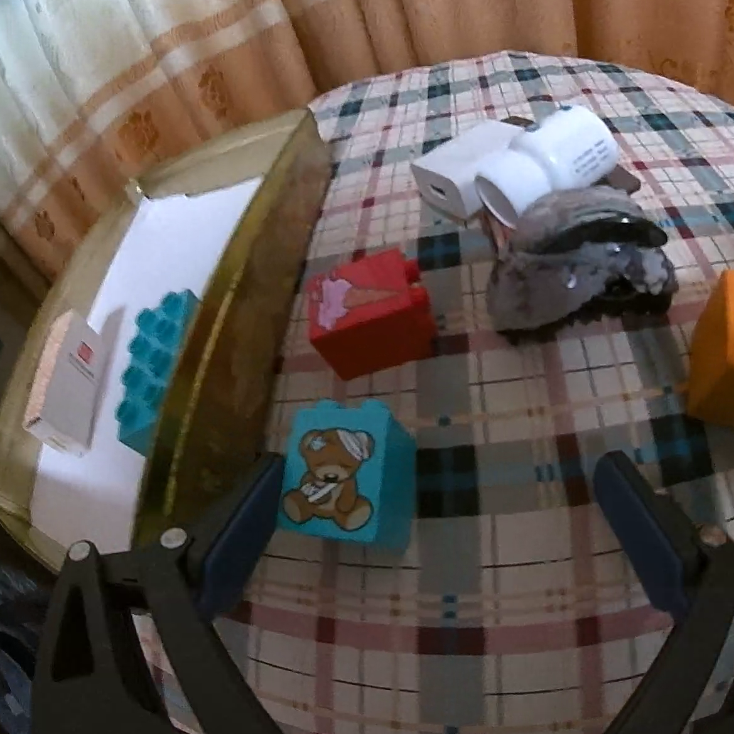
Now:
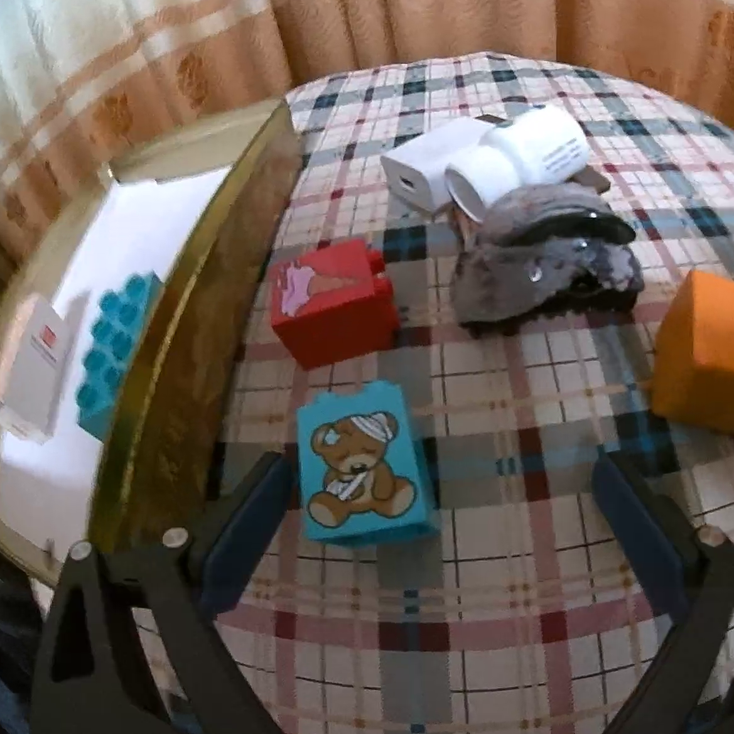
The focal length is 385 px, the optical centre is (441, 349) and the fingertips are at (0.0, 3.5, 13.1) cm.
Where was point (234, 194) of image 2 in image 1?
[266, 208]
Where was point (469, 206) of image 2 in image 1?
[501, 213]
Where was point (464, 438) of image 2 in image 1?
[502, 445]
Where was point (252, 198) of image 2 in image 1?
[283, 210]
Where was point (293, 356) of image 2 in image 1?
[331, 367]
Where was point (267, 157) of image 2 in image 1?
[296, 168]
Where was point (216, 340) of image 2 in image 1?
[254, 353]
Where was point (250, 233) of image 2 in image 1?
[284, 245]
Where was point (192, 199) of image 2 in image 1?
[223, 213]
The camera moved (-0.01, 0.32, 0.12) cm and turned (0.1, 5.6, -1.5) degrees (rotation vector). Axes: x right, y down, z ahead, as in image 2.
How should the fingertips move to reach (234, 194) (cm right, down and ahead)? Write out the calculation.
In image 1: (266, 208)
Lens distortion: too large to triangulate
Depth by eye ≈ 14.6 cm
Right of the camera ≈ -9.4 cm
Down from the camera ≈ -7.0 cm
From the fingertips = (right, down, depth) − fingertips = (-9.4, -7.0, 14.6) − (0.0, 3.5, 13.1) = (-9.4, -10.5, 1.5) cm
Between the fingers? no
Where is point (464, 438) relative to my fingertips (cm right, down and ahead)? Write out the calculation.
In image 1: (502, 445)
Lens distortion: small
Corrected for the turn = (502, 445) rotated by (-0.1, -5.6, 1.5) degrees = (461, 446)
Shift in y = 446 − 438 = 8 px, too small to triangulate
Depth by eye ≈ 12.5 cm
Right of the camera = (x − centre x) × depth ÷ focal length = (464 − 441) × 12.5 ÷ 385 = 0.7 cm
Down from the camera = (y − centre y) × depth ÷ focal length = (438 − 349) × 12.5 ÷ 385 = 2.9 cm
From the fingertips = (right, down, depth) − fingertips = (0.7, 2.9, 12.5) − (0.0, 3.5, 13.1) = (0.7, -0.6, -0.6) cm
Between the fingers? yes
